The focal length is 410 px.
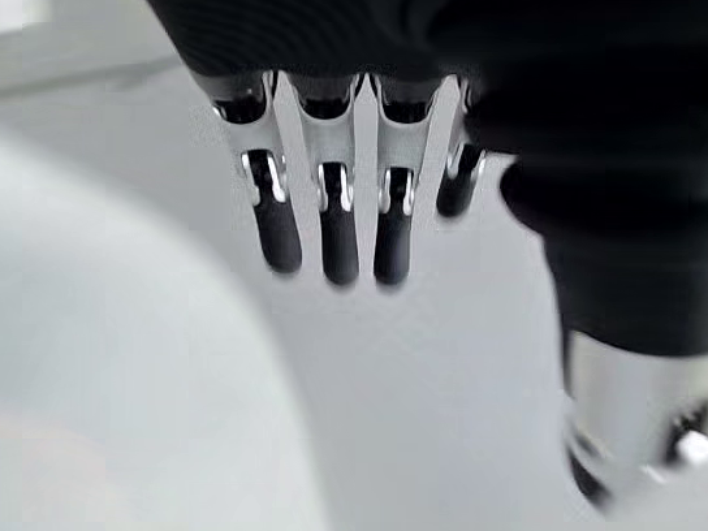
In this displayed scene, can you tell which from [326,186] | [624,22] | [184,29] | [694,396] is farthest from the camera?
[326,186]

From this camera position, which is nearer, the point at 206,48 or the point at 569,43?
the point at 569,43

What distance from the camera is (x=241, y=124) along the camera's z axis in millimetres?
120

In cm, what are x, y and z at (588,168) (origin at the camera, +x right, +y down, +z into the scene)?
(3.5, -1.4, 6.1)

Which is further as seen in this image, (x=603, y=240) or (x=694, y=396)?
(x=694, y=396)

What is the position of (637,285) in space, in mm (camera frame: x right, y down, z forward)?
(49, 4, 69)

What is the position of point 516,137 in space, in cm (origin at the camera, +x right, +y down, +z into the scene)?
(2.5, -2.0, 6.3)

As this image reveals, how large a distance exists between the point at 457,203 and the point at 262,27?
5.73 inches

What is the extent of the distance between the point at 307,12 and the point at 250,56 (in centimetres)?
1.7

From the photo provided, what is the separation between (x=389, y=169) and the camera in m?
0.154

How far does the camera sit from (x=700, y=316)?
0.071m

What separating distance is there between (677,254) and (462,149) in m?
0.129

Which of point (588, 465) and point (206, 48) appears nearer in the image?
point (206, 48)

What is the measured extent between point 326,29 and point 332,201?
9.1cm

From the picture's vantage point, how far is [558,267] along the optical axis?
0.248 ft

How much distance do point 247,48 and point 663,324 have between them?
0.298 feet

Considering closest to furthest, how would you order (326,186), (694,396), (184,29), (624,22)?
(624,22) → (184,29) → (694,396) → (326,186)

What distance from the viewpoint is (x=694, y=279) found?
0.064 m

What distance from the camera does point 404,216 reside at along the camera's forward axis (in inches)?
6.58

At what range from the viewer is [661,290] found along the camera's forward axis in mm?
68

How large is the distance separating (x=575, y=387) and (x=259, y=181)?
4.64 inches

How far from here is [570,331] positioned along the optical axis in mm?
92

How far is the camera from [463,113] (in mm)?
71
